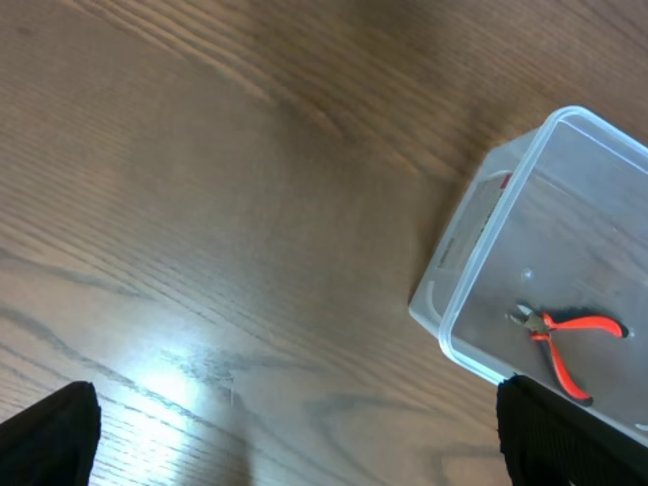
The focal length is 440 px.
point <450, 450> depth value - 0.38 metres
point <180, 392> depth value - 0.34 metres
point <243, 338> depth value - 0.35 metres
point <450, 88> depth value - 0.37 metres
point <371, 197> depth value - 0.36 metres
point <591, 463> depth value - 0.07 metres
point <100, 192> range from camera - 0.33 metres
estimated 3D distance, point <100, 192> to point <450, 88> - 0.29 metres
